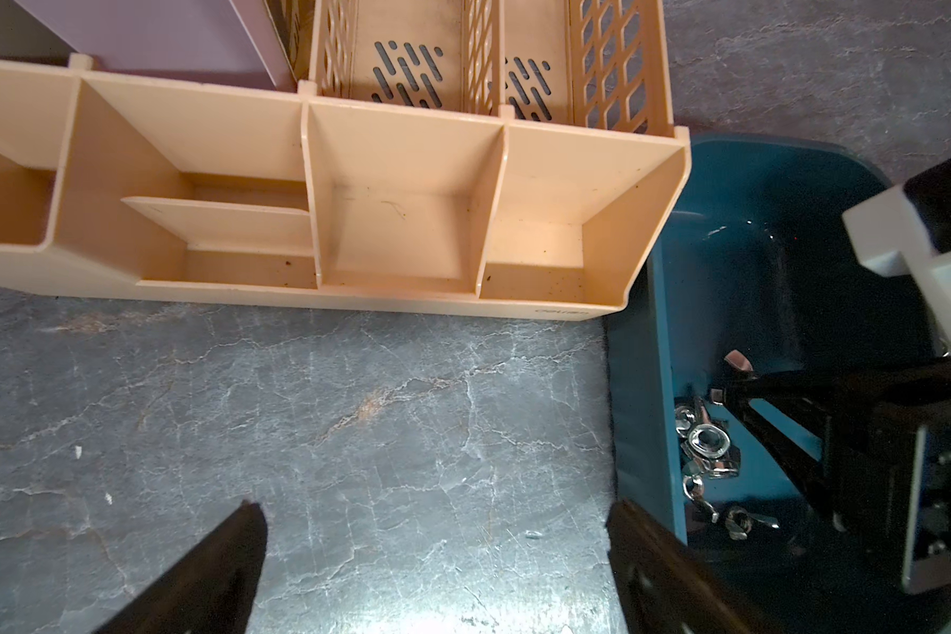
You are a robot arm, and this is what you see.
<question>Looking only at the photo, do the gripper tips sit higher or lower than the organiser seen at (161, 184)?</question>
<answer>lower</answer>
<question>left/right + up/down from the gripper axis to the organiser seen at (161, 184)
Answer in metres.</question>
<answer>0.134 m to the left, then 0.063 m up</answer>
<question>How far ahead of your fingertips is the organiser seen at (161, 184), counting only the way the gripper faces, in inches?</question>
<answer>4.7 in</answer>
